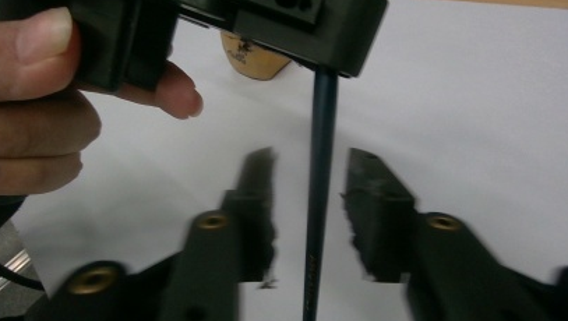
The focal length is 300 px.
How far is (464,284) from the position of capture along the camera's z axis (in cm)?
5.6

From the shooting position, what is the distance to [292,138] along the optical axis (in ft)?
0.97

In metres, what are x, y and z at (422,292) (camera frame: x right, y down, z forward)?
(0.029, 0.028, 0.064)

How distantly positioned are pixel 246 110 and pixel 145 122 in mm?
137

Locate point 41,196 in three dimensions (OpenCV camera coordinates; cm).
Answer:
(-28.2, 4.1, 34.6)

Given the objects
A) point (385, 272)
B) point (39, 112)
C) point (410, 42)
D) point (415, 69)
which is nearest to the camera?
point (385, 272)

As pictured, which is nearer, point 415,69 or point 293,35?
point 293,35

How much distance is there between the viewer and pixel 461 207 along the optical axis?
0.21 m

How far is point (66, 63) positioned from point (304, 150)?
8.05 inches

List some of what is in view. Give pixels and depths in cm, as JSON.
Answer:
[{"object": "dark handle", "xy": [320, 187], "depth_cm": 8.1}]

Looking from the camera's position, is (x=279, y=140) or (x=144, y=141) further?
(x=144, y=141)

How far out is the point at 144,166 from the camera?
32.8 centimetres

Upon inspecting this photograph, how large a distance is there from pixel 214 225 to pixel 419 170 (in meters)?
0.21

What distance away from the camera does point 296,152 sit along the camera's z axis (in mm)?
283

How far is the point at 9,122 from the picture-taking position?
0.365 ft

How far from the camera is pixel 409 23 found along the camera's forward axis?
0.35 metres

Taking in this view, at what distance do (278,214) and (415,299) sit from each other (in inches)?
7.30

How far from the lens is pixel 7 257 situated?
47.05 inches
